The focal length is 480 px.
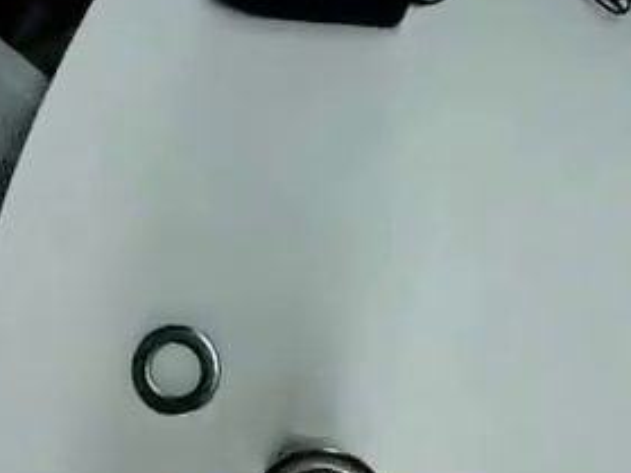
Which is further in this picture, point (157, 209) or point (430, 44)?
point (430, 44)

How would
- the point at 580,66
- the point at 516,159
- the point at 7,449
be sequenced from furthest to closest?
1. the point at 580,66
2. the point at 516,159
3. the point at 7,449

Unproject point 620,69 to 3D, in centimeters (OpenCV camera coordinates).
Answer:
(20.5, -11.8, 26.1)

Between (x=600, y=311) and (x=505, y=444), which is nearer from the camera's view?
(x=505, y=444)

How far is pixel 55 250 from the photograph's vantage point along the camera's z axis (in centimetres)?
19.0

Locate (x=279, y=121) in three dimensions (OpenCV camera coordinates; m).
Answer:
(-0.017, -0.054, 0.219)

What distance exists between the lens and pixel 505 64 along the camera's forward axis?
246 mm

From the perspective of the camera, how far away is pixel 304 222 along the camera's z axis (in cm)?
20.3

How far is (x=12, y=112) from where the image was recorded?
21.1cm

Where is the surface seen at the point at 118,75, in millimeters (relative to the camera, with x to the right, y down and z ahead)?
(-100, -85, 223)

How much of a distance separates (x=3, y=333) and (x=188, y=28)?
0.180m

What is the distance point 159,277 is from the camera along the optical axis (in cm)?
19.0

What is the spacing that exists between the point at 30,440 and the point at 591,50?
0.382m

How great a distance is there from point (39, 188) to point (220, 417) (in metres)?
0.136

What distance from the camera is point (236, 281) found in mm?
192

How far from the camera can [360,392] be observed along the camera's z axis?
182 millimetres

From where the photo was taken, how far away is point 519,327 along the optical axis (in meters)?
0.197

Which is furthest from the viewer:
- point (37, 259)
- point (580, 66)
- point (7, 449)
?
point (580, 66)

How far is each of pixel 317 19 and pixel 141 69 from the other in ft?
0.315

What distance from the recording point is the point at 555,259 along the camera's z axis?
0.686 ft

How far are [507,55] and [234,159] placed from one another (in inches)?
6.64

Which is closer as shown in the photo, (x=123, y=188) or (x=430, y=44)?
(x=123, y=188)

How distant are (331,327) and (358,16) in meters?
0.163
